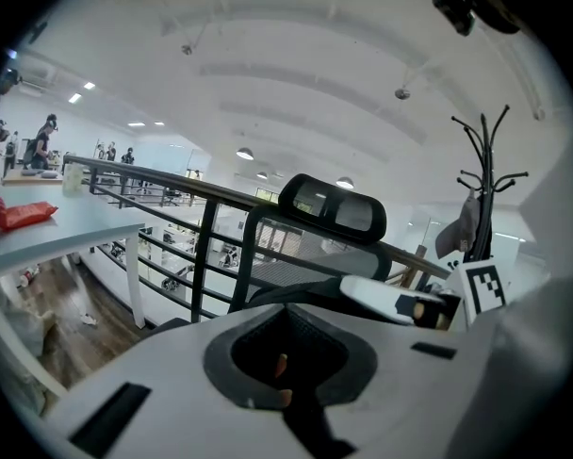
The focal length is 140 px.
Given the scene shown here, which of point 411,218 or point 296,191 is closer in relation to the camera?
point 296,191

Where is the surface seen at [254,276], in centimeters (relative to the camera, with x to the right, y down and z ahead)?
(-10.5, 15.8, 45.2)

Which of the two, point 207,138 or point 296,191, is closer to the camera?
point 296,191

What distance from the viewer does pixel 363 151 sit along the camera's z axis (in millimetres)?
3507

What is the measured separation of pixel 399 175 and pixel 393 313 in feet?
16.599

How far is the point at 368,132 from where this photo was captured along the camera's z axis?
2829 mm

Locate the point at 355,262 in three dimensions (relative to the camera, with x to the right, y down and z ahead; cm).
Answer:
(23.4, 11.1, 44.7)

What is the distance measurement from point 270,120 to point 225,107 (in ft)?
4.216

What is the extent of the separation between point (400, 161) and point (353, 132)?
157.5cm

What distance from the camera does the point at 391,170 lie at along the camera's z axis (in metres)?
3.554

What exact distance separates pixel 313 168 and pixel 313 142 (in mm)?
894

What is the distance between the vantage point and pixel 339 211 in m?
0.459

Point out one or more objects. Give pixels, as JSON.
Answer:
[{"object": "coat rack", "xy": [483, 179]}, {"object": "bag", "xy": [290, 292]}]

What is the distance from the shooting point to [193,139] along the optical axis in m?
3.839

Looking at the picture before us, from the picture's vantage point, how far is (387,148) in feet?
9.823

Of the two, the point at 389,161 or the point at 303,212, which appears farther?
the point at 389,161

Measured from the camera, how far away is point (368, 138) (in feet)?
9.812

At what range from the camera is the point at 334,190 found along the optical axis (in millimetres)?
476
